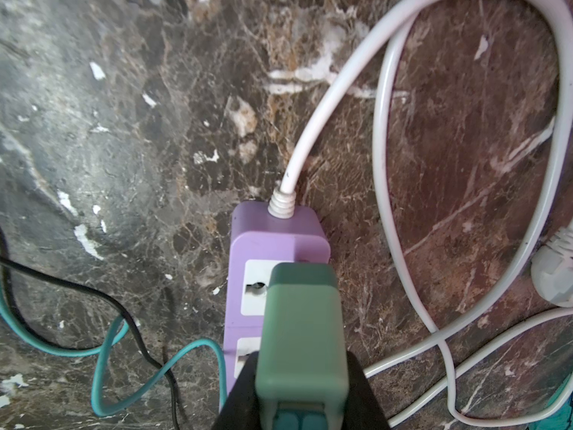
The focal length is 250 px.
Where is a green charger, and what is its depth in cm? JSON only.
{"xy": [302, 378], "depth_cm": 7.0}
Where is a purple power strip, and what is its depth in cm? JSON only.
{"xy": [269, 240], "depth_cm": 11.8}
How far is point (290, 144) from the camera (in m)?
0.130
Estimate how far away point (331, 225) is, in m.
0.157
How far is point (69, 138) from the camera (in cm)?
11.2
